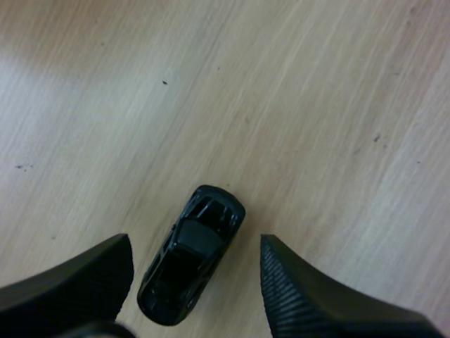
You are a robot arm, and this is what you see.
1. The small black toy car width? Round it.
0.03 m.
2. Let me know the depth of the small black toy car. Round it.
0.12 m.
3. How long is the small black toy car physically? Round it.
0.07 m.
